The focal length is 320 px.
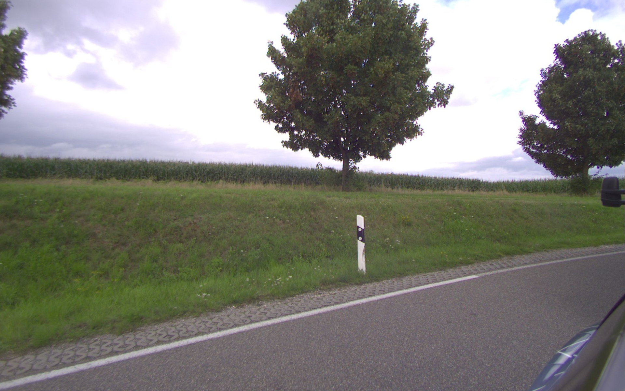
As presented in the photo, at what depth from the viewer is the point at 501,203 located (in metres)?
12.1

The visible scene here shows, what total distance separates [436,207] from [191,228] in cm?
773

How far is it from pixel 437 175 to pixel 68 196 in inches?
1292

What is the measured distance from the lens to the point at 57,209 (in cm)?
618

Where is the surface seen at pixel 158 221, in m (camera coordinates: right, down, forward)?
(-3.12, 0.59, 6.72)

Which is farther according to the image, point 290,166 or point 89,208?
point 290,166

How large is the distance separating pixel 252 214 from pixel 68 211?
12.1 feet

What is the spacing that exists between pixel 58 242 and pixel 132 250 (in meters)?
1.14

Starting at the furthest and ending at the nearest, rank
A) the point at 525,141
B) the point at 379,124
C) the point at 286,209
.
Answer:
the point at 525,141 > the point at 379,124 > the point at 286,209

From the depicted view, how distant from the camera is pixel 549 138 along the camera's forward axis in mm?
22913

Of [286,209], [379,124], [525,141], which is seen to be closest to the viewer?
[286,209]

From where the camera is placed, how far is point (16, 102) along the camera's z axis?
1312cm

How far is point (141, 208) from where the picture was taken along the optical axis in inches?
270

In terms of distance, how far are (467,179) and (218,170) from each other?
25.5m

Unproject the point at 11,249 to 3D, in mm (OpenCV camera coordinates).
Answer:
(-4744, 883, 5162)

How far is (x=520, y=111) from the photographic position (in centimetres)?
2586

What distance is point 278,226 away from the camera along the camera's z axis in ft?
25.9

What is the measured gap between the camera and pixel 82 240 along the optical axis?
18.9ft

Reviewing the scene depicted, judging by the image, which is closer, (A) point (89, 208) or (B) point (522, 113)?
(A) point (89, 208)

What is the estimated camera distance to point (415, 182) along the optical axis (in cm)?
3179

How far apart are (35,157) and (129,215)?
2414 centimetres

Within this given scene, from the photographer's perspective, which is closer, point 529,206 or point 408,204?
point 408,204

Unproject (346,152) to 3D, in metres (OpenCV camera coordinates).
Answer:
(2.03, -1.98, 17.02)
